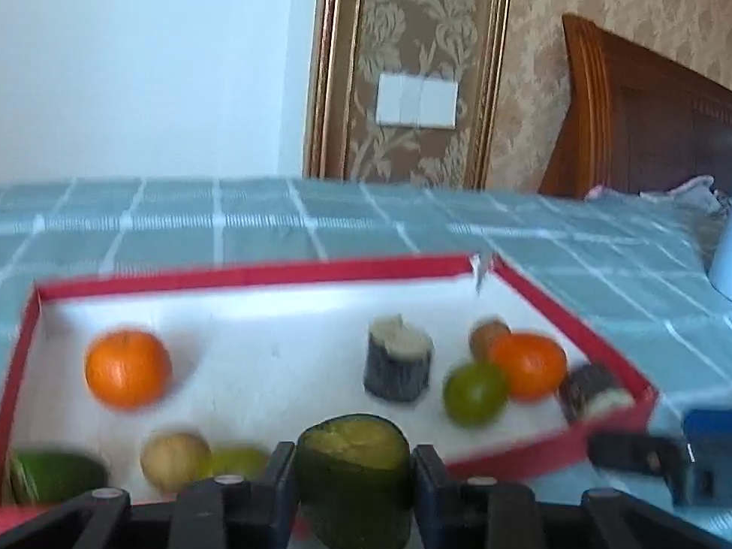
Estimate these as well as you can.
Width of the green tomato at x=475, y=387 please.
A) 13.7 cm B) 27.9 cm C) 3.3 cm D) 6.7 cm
C
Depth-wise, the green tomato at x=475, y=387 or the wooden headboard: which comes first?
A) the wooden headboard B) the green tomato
B
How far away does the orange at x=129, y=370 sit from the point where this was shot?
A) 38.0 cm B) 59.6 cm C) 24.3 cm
C
